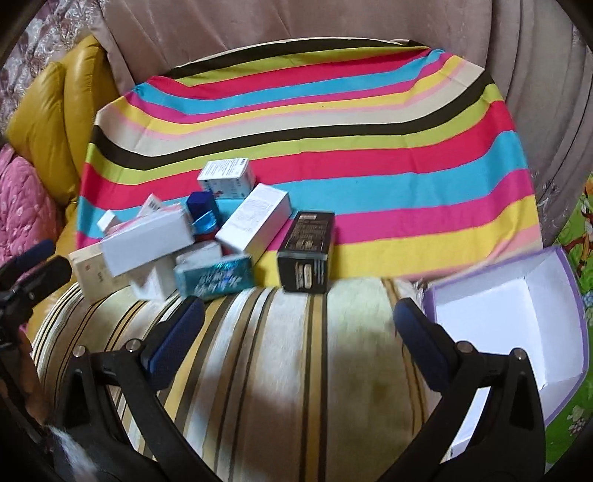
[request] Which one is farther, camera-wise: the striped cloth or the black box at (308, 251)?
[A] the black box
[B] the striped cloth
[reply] [B]
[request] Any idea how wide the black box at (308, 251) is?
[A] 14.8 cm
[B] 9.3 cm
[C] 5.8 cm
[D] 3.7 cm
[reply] [D]
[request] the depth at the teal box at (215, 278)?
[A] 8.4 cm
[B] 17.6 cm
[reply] [B]
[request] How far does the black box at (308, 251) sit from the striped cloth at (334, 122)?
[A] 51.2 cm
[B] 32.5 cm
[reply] [B]
